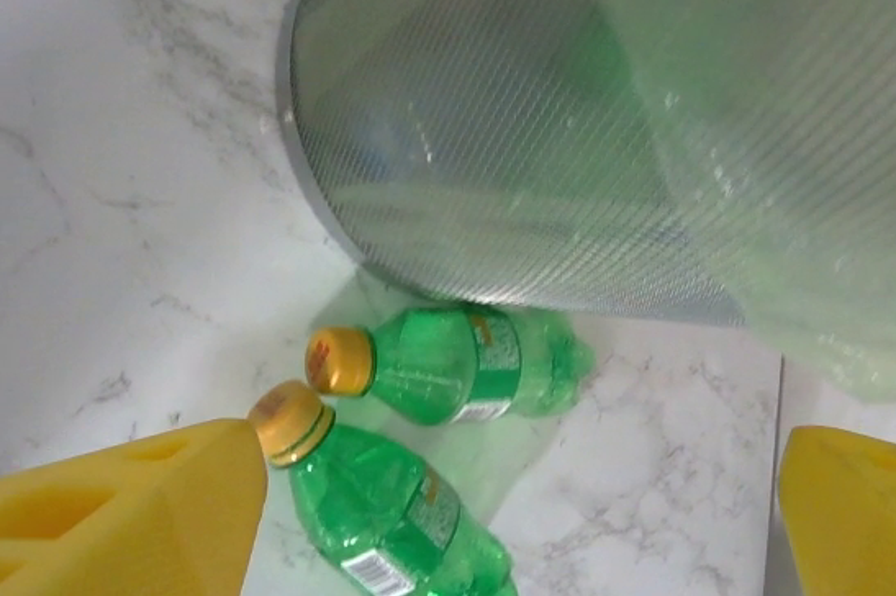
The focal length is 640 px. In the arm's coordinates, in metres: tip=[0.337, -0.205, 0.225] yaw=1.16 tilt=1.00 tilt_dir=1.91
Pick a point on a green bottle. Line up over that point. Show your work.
Green bottle: pixel (377, 511)
Where the gripper would land: (93, 369)
Error right in the picture ≈ 0.089 m
Error up in the picture ≈ -0.058 m
Picture right, in the arm's axes = (cos(yaw), sin(yaw)) = (cos(1.16), sin(1.16)) = (0.399, 0.917)
Picture up, in the arm's axes = (-sin(yaw), cos(yaw)) = (-0.917, 0.399)
Move = error right × picture right + error up × picture up = 0.089 × (0.399, 0.917) + (-0.058) × (-0.917, 0.399) = (0.089, 0.058) m
Target = tip + move = (0.337, -0.205) + (0.089, 0.058) = (0.426, -0.147) m
Length of the move = √(0.089² + 0.058²) = 0.106 m
Lined up to begin with (within 0.02 m)? 0.106 ≥ 0.02, so no
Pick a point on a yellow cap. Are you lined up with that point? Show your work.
Yellow cap: pixel (338, 349)
Where the gripper would land: (93, 369)
Error right in the picture ≈ 0.077 m
Error up in the picture ≈ 0.007 m
Picture right, in the arm's axes = (cos(yaw), sin(yaw)) = (cos(1.16), sin(1.16)) = (0.399, 0.917)
Picture up, in the arm's axes = (-sin(yaw), cos(yaw)) = (-0.917, 0.399)
Move = error right × picture right + error up × picture up = 0.077 × (0.399, 0.917) + 0.007 × (-0.917, 0.399) = (0.024, 0.073) m
Target = tip + move = (0.337, -0.205) + (0.024, 0.073) = (0.361, -0.132) m
Length of the move = √(0.024² + 0.073²) = 0.077 m
Lined up (within 0.02 m)? 0.077 ≥ 0.02, so no
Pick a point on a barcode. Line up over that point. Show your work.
Barcode: pixel (374, 570)
Where the gripper would land: (93, 369)
Error right in the picture ≈ 0.091 m
Error up in the picture ≈ -0.084 m
Picture right, in the arm's axes = (cos(yaw), sin(yaw)) = (cos(1.16), sin(1.16)) = (0.399, 0.917)
Picture up, in the arm's axes = (-sin(yaw), cos(yaw)) = (-0.917, 0.399)
Move = error right × picture right + error up × picture up = 0.091 × (0.399, 0.917) + (-0.084) × (-0.917, 0.399) = (0.113, 0.050) m
Target = tip + move = (0.337, -0.205) + (0.113, 0.050) = (0.450, -0.155) m
Length of the move = √(0.113² + 0.050²) = 0.124 m
Lined up to begin with (within 0.02 m)? 0.124 ≥ 0.02, so no
